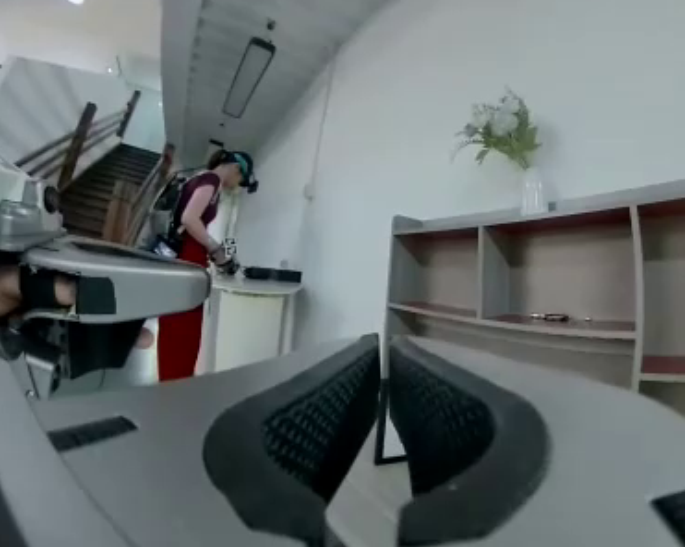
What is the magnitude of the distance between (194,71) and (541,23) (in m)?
3.066

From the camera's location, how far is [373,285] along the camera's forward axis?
116.4 centimetres

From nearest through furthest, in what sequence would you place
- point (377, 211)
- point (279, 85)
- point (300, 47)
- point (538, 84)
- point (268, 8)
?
point (538, 84) → point (377, 211) → point (268, 8) → point (300, 47) → point (279, 85)

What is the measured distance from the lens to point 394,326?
88.6 centimetres

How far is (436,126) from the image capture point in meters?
0.893

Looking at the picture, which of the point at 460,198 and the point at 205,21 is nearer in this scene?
the point at 460,198

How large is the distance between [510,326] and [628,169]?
1.438 feet

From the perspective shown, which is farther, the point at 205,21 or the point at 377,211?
the point at 205,21

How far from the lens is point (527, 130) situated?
0.511 m

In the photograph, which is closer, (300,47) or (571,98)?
(571,98)

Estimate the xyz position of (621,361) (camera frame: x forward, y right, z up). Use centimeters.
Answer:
(42.3, 55.4, -22.4)

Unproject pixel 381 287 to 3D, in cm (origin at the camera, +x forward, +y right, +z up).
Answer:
(111.8, 15.2, -5.7)

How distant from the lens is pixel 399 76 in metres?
1.099

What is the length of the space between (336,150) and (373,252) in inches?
30.17

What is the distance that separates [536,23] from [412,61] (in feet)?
2.063

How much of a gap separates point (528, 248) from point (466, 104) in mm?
550

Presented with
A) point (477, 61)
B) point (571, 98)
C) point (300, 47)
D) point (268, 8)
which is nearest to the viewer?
point (571, 98)

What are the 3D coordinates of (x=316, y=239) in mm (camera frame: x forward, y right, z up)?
(1661, -155, 198)

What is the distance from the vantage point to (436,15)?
886mm

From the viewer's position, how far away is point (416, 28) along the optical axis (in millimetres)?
1008

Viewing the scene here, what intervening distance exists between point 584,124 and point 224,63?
2.937 metres

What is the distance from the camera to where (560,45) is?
463mm

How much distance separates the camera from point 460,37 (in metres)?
0.774
